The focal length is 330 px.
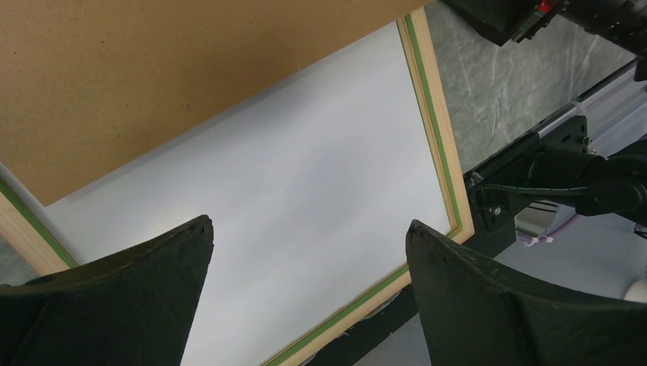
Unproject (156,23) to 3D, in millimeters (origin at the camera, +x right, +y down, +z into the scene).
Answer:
(-101, -98, 197)

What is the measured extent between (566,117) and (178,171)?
1.514ft

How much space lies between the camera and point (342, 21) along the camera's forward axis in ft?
0.804

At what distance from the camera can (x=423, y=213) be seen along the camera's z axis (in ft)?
1.130

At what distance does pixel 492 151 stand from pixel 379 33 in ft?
0.656

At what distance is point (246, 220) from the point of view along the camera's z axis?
0.891 feet

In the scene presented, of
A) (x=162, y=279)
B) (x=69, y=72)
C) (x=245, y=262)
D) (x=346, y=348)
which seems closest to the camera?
(x=162, y=279)

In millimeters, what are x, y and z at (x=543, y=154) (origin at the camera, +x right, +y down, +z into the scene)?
(265, -37, 391)

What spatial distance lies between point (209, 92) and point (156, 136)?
0.044m

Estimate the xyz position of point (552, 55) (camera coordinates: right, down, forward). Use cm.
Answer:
(27.2, -15.4, 38.6)

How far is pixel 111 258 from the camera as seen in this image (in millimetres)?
95

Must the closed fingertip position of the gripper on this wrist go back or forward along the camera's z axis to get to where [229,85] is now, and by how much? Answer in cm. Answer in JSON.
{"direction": "forward", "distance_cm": 7.3}

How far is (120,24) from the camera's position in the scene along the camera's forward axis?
0.623ft

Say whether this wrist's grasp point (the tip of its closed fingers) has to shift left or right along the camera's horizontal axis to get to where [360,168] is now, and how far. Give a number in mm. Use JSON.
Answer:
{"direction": "right", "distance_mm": 41}

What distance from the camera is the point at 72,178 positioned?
7.76 inches

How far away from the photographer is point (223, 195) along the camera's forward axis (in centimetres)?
25.9

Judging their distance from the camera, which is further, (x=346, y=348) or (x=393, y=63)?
(x=346, y=348)

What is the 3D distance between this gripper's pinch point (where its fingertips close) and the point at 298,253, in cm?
15.5

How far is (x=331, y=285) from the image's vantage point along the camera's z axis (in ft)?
1.038

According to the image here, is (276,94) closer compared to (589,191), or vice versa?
(276,94)

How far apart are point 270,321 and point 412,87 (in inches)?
9.90

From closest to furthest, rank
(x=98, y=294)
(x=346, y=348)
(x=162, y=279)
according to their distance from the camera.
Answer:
(x=98, y=294) → (x=162, y=279) → (x=346, y=348)

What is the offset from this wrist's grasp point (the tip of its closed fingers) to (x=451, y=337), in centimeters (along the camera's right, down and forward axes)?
(4.4, 2.7, -5.3)

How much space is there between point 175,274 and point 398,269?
10.89 inches

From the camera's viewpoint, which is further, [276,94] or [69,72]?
[276,94]

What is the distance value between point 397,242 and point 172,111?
24.1 centimetres

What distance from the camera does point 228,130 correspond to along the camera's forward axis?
0.249 m
